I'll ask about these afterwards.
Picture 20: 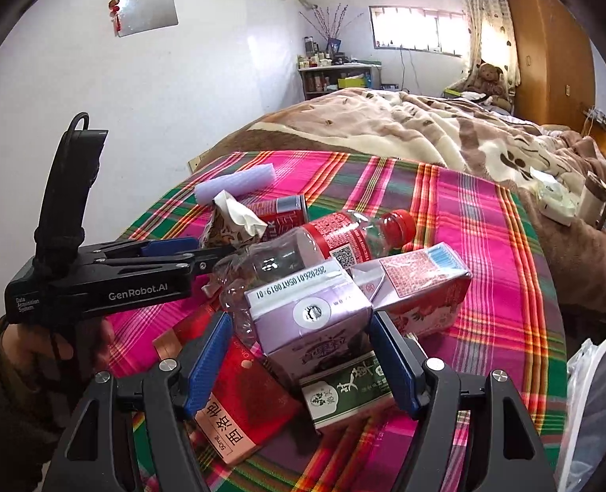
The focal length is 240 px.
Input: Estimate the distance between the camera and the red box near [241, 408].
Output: 114mm
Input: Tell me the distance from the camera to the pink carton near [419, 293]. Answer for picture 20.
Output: 118mm
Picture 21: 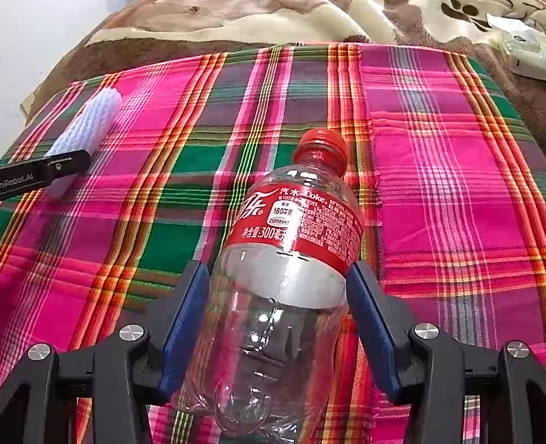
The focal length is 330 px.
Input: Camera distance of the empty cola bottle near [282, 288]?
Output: 114mm
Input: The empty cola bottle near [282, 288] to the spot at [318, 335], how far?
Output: 23mm
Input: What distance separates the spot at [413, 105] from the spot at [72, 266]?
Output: 288mm
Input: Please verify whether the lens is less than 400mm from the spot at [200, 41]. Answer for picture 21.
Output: No
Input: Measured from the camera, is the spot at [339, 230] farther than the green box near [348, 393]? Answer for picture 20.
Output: Yes
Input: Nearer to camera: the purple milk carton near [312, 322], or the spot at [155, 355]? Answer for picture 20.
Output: The purple milk carton near [312, 322]
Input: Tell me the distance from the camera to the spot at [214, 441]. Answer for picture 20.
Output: 98mm
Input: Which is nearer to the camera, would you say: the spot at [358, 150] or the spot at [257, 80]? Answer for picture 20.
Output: The spot at [358, 150]
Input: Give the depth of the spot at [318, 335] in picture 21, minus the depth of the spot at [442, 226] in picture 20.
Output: -109mm
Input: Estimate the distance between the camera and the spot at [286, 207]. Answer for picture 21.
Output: 129mm
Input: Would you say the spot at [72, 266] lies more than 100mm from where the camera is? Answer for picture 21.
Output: Yes
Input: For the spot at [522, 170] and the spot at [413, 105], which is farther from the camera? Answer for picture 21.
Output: The spot at [413, 105]
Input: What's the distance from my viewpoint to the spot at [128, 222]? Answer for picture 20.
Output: 987mm
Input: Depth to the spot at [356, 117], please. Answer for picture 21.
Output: 238mm
